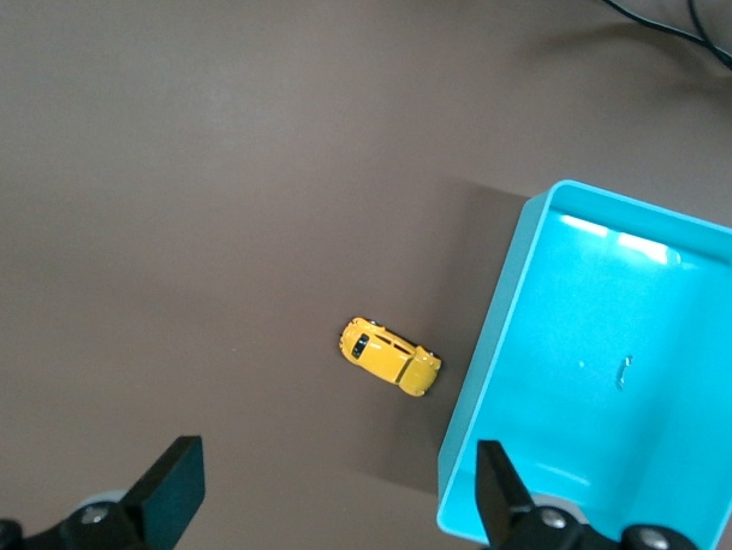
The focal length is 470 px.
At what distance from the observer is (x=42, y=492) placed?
53.1cm

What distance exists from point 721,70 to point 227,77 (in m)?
0.484

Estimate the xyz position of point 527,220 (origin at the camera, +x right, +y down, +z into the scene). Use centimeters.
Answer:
(14.7, -4.9, 42.1)

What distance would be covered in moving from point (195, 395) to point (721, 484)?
50.8 cm

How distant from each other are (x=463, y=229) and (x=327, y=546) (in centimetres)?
38.5

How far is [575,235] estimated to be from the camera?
467mm

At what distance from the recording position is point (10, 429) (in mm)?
524

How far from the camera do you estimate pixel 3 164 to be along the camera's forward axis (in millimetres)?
490

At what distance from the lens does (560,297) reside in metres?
0.475

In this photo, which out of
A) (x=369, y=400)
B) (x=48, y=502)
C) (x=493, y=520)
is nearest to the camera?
(x=493, y=520)

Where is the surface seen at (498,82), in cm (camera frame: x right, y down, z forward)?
(13.0, -18.9, 45.5)

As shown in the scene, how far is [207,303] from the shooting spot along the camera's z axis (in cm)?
49.6

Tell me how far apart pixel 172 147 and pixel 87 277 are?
16.8 centimetres

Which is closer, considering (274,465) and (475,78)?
(475,78)

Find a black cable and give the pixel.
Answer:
(674, 31)

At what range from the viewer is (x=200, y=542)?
0.528 m

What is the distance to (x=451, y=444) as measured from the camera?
432 mm

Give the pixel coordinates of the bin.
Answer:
(498, 352)

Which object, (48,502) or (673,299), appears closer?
(673,299)
